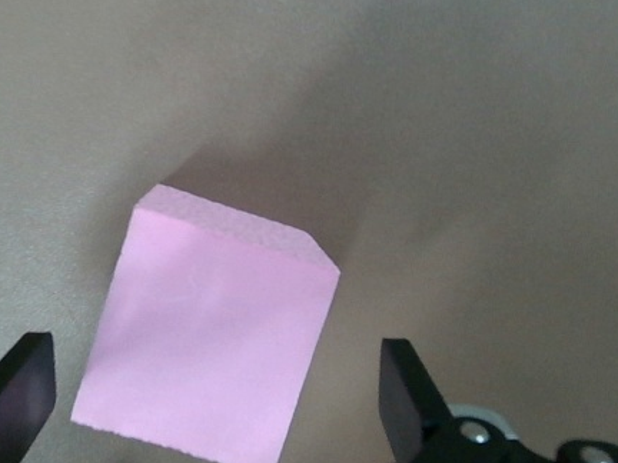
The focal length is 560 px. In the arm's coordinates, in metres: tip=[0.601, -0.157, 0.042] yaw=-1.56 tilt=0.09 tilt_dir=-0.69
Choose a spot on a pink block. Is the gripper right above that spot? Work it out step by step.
Pink block: at (221, 295)
Going straight down, the gripper lands at: (217, 367)
Error right in the picture ≈ 0.001 m
Error up in the picture ≈ 0.025 m
Picture right, in the arm's axes = (cos(yaw), sin(yaw)) = (cos(-1.56), sin(-1.56)) = (0.011, -1.000)
Picture up, in the arm's axes = (-sin(yaw), cos(yaw)) = (1.000, 0.011)
Move = error right × picture right + error up × picture up = 0.001 × (0.011, -1.000) + 0.025 × (1.000, 0.011) = (0.025, -0.001) m
Target = tip + move = (0.601, -0.157) + (0.025, -0.001) = (0.626, -0.158) m
Length of the move = √(0.025² + (-0.001)²) = 0.025 m
Lined up (within 0.02 m)? 0.025 ≥ 0.02, so no
